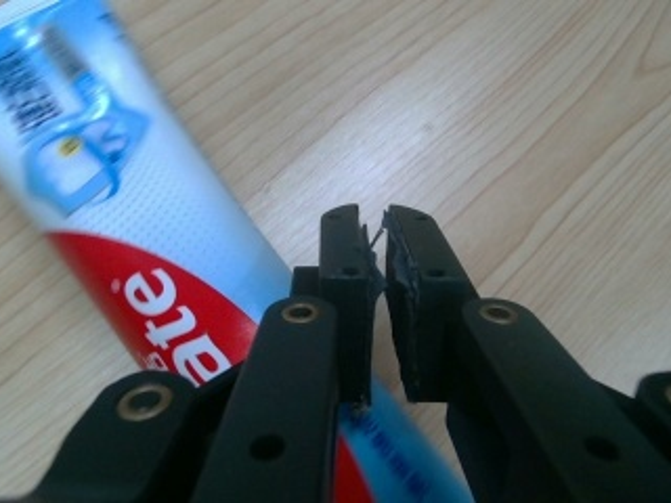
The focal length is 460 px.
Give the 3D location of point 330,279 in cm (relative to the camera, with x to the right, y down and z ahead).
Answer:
(-0.1, 0.5, 8.1)

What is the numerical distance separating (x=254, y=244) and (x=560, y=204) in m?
0.096

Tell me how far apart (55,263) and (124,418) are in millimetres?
87

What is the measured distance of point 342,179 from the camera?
0.139m

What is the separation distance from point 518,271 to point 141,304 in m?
0.101

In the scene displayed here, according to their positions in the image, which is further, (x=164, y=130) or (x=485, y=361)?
(x=164, y=130)

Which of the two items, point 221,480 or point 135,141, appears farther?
point 135,141

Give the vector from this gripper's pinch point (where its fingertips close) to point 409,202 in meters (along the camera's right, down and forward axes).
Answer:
(0.011, -0.017, 0.026)

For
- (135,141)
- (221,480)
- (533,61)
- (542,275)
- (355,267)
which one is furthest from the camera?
(533,61)

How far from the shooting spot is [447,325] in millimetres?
81

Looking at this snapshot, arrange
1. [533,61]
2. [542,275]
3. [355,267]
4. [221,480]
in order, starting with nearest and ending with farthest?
[221,480], [355,267], [542,275], [533,61]

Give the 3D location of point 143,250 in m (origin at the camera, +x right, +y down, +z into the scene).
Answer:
(-0.044, 0.000, 0.104)

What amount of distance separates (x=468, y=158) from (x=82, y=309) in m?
0.120

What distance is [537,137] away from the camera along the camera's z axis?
0.484ft

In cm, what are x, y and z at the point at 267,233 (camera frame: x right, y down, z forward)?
(-2.0, -0.5, 13.1)

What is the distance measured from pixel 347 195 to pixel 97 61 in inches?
3.01

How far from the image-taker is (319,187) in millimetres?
137

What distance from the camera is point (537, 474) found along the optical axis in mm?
50

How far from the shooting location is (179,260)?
10.5 centimetres

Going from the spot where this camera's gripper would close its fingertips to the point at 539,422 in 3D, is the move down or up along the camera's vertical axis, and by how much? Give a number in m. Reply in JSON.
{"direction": "down", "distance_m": 0.018}

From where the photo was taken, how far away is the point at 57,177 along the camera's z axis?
0.351 feet

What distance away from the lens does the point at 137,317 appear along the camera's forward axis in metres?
0.097

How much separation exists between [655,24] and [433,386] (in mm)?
172

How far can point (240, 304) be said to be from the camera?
9.5 centimetres

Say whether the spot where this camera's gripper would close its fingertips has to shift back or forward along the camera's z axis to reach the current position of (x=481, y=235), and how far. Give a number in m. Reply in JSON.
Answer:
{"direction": "forward", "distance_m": 0.024}

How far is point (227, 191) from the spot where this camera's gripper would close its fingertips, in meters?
0.043

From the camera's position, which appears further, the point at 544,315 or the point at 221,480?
the point at 544,315
